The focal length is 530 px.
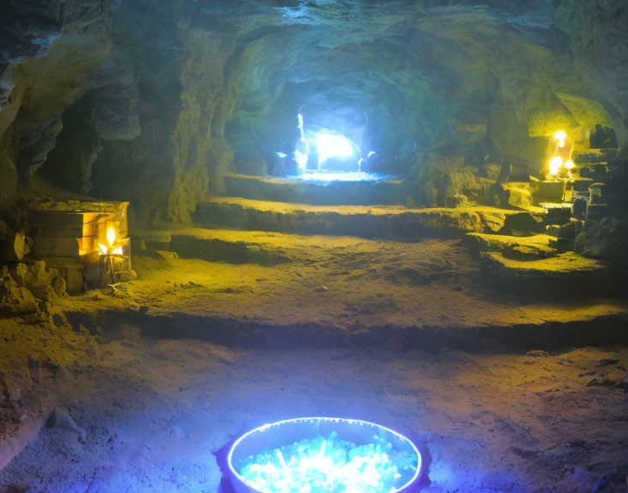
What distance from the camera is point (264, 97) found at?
14.2 m

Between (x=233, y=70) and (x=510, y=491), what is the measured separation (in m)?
9.63

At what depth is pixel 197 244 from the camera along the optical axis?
9147 millimetres

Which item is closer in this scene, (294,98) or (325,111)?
(294,98)

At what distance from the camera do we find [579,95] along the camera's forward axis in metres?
9.38

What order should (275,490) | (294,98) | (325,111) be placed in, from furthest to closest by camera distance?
(325,111) → (294,98) → (275,490)

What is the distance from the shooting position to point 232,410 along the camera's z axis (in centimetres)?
465

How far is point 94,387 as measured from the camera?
467 cm

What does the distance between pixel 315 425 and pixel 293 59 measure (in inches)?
421

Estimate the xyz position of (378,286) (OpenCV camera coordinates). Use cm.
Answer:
(91, 56, 759)

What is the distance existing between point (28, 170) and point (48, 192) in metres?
0.44

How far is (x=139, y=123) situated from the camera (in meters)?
8.85

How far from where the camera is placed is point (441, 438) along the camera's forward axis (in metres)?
4.22

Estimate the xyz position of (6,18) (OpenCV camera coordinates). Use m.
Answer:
(-2.27, -1.69, 3.83)

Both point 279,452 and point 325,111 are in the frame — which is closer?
point 279,452

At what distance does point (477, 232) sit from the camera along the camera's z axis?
31.8 feet

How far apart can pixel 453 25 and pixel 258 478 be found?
8863mm

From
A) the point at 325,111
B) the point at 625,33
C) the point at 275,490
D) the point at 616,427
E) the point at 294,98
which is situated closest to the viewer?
the point at 275,490

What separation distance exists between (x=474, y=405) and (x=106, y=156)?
726 cm

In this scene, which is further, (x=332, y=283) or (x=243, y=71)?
(x=243, y=71)

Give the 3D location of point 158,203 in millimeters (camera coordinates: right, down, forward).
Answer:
(-2823, -793, 9602)

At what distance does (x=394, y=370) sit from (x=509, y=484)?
84.9 inches

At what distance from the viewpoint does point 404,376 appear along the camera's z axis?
5.45 m
